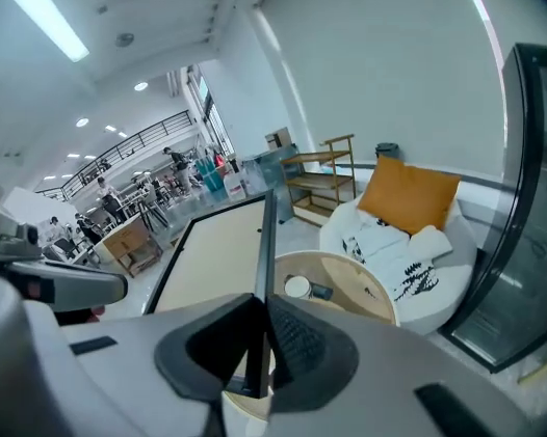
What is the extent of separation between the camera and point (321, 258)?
62.8cm

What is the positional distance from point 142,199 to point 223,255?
9.449 feet

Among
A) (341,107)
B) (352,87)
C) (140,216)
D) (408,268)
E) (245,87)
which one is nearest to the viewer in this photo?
(408,268)

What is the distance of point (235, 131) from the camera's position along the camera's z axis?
2.915 meters

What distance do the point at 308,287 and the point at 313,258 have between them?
0.247m

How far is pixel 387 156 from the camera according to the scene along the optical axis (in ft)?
3.052

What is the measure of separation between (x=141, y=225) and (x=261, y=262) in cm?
265.3

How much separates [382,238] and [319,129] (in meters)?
1.282

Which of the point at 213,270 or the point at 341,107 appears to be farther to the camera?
the point at 341,107

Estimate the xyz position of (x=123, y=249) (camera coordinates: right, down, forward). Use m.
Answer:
(-2.119, 0.442, 1.653)

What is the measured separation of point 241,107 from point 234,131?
0.814 meters

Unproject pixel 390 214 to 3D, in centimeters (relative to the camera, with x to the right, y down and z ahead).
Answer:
(70.7, -2.6, 83.2)

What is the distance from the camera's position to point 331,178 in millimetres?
1341

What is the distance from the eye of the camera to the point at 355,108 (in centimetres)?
108.3

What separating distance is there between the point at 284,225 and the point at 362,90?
58.53 inches

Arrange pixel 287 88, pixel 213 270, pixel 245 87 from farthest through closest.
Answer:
1. pixel 245 87
2. pixel 287 88
3. pixel 213 270

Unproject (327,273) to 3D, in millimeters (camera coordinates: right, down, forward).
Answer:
(223, 227, 613)

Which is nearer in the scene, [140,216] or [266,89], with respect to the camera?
[266,89]

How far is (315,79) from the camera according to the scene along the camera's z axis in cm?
118.0

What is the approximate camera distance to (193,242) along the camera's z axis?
0.585 ft

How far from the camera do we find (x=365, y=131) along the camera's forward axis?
3.720 feet

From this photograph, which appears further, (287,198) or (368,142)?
(287,198)

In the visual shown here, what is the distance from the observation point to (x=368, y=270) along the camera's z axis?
47.4cm
